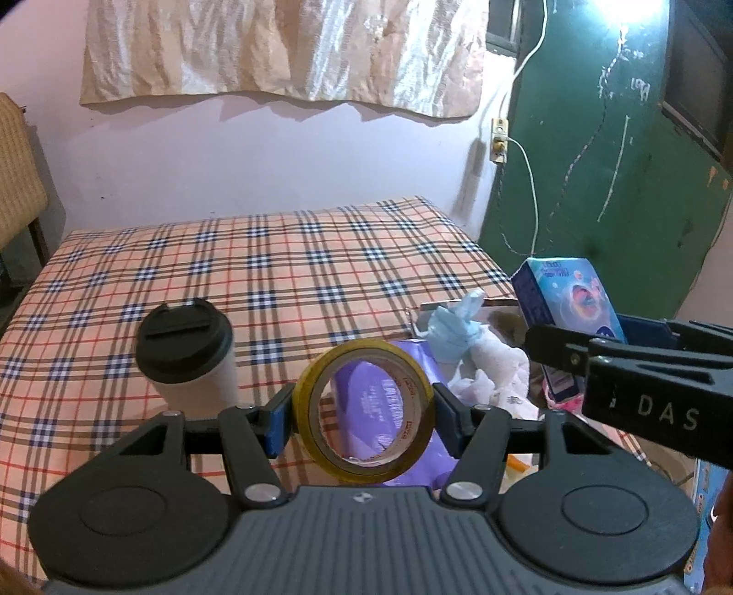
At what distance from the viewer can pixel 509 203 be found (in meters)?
1.072

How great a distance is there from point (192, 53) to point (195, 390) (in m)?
0.934

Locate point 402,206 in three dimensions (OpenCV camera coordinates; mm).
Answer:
(77, -236, 723)

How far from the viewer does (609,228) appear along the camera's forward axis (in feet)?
2.244

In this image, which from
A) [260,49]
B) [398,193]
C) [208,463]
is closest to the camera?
[208,463]

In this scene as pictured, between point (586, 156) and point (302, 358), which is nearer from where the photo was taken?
point (302, 358)

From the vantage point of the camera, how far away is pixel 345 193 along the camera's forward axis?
3.474 ft

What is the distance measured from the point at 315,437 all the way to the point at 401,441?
1.35 inches

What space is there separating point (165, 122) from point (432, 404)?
3.423 ft

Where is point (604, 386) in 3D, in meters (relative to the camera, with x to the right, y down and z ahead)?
(0.083, 0.025, 0.097)

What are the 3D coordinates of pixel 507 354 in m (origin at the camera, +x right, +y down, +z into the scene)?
(0.149, 0.042, 0.339)

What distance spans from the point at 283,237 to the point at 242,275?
0.413ft

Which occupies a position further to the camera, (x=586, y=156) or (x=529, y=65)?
(x=529, y=65)

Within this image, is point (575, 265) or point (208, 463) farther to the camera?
point (208, 463)

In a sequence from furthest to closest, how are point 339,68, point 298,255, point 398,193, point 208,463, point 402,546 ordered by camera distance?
point 398,193 > point 339,68 > point 298,255 > point 208,463 > point 402,546

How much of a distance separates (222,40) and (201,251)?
655 mm

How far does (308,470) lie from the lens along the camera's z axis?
27.2 cm

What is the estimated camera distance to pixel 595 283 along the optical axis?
0.519 feet

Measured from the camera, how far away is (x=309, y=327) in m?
0.411

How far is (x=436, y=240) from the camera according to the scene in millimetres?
614

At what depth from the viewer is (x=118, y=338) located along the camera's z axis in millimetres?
351

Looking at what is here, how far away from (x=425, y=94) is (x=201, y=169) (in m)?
0.717

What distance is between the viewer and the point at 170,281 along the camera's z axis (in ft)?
1.464
